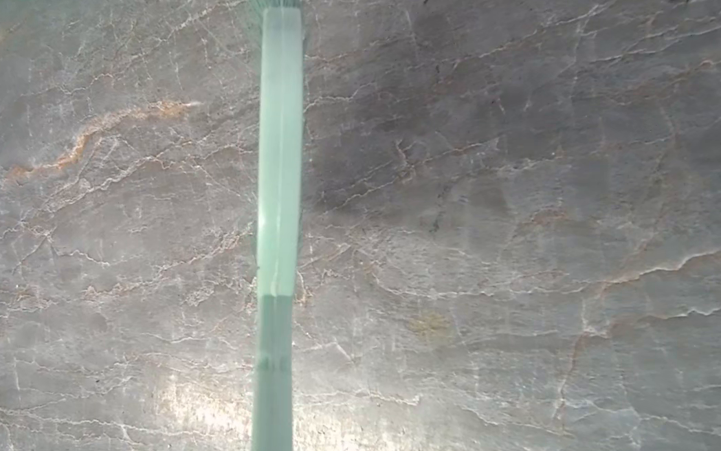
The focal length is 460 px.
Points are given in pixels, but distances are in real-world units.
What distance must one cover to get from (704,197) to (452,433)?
15.5 cm

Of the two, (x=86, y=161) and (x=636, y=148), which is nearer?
(x=636, y=148)

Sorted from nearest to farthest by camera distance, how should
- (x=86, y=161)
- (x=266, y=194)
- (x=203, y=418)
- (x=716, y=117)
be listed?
(x=266, y=194)
(x=716, y=117)
(x=203, y=418)
(x=86, y=161)

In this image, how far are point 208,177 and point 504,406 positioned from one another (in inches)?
8.15

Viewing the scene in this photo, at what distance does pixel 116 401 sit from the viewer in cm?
28.9

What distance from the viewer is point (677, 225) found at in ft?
0.811

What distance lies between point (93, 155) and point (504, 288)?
273mm

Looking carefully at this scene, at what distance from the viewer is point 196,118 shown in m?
0.286

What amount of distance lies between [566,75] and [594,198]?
58 millimetres

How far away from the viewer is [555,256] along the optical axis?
254 millimetres

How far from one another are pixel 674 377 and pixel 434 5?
0.677 feet

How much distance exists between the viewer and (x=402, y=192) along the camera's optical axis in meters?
0.266

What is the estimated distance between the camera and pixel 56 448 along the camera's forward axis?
0.296 metres

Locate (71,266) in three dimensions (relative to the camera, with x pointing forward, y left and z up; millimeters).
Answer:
(298, 208, -27)

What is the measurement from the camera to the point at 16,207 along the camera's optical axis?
30.8cm

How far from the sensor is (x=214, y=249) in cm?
28.1

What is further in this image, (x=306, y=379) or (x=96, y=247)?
(x=96, y=247)

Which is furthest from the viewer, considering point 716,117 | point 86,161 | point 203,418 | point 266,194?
point 86,161

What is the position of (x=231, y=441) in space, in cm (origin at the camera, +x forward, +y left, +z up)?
(27.5, 8.1, -12.7)

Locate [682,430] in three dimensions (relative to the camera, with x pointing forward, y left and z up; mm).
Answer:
(243, -144, -89)

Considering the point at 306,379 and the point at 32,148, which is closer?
the point at 306,379

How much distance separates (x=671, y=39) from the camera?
0.823ft

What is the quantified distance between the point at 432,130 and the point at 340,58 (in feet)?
0.215
